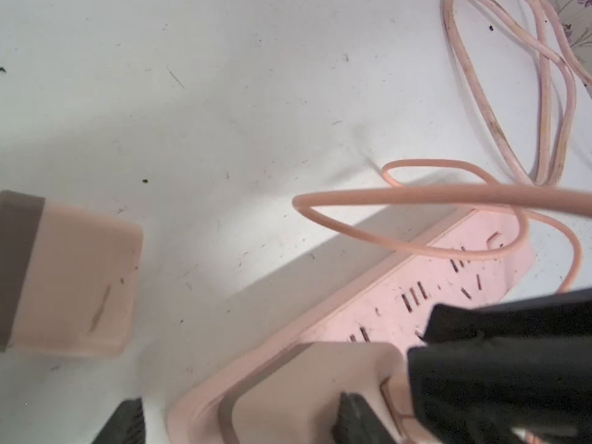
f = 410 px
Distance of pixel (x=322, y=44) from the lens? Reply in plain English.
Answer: Measured from the camera, pixel (x=322, y=44) is 24.8 centimeters away.
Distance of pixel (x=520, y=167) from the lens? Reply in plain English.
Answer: Measured from the camera, pixel (x=520, y=167) is 32.1 centimeters away.
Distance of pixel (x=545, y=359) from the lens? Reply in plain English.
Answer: Measured from the camera, pixel (x=545, y=359) is 7.5 centimeters away.
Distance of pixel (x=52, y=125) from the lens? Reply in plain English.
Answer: Measured from the camera, pixel (x=52, y=125) is 14.3 centimeters away.
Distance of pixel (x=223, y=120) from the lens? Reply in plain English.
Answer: Measured from the camera, pixel (x=223, y=120) is 19.1 centimeters away.
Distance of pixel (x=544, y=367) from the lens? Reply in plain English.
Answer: Measured from the camera, pixel (x=544, y=367) is 7.4 centimeters away.
